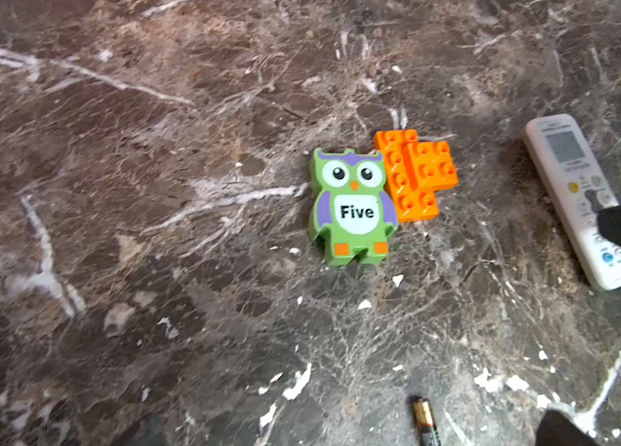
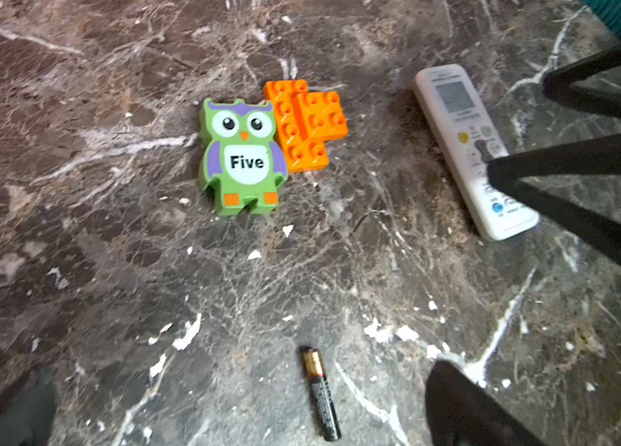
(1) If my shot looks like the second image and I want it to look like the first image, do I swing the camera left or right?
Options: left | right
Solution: left
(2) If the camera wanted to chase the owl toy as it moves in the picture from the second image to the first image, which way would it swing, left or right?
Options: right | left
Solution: right
